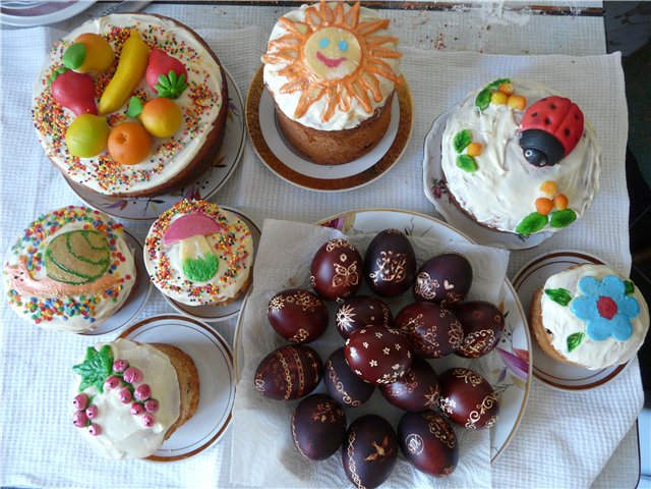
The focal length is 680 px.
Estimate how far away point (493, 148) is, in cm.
53.8
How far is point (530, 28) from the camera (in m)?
0.679
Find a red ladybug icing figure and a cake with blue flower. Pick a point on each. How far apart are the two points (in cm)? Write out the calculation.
Red ladybug icing figure: at (550, 130), depth ≈ 51.9 cm
Cake with blue flower: at (589, 317), depth ≈ 54.5 cm
Difference in the image plane ≈ 15.1 cm
Depth difference = 54.5 - 51.9 = 2.6 cm
Distance = √(difference in the image plane² + depth difference²) = √(15.1² + 2.6²) = 15.3 cm
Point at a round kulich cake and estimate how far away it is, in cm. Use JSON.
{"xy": [120, 117], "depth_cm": 55.6}
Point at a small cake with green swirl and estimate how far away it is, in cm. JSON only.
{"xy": [69, 270], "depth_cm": 54.0}
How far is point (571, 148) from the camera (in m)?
0.527
